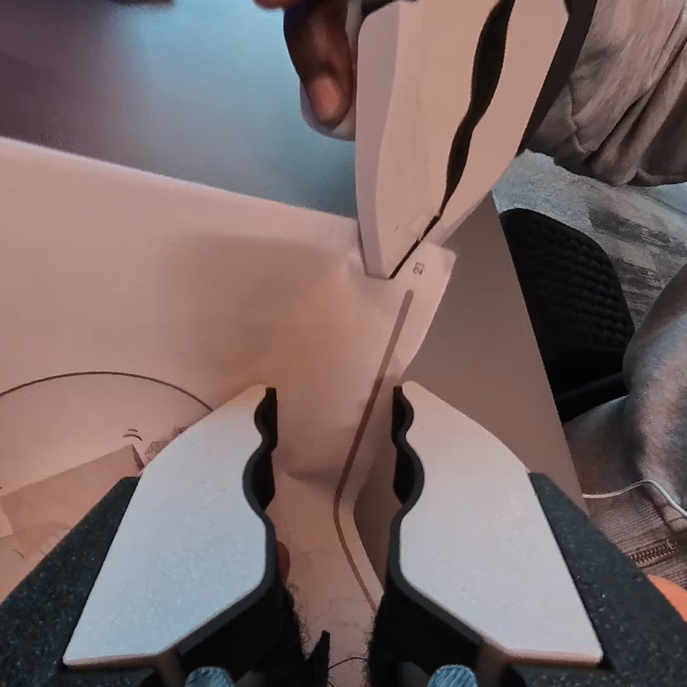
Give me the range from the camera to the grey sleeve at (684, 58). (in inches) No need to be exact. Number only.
13
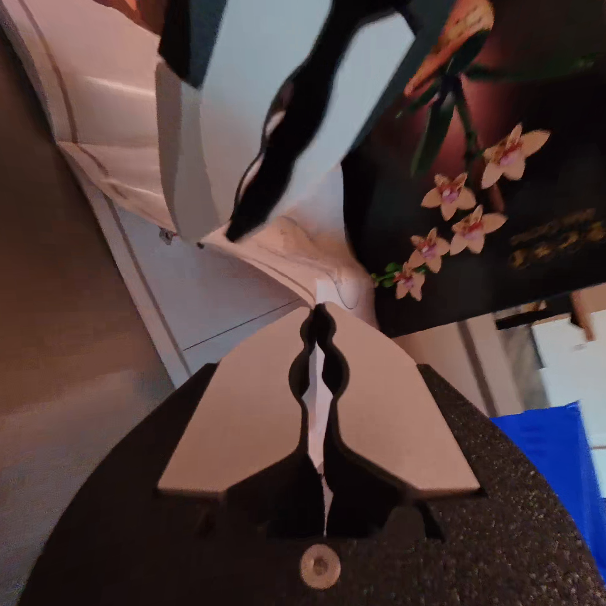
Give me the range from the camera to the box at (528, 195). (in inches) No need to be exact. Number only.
8
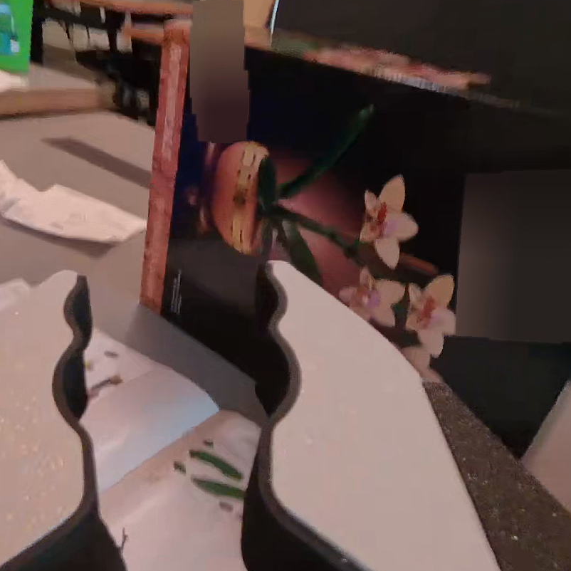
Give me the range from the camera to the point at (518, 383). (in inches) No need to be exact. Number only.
10
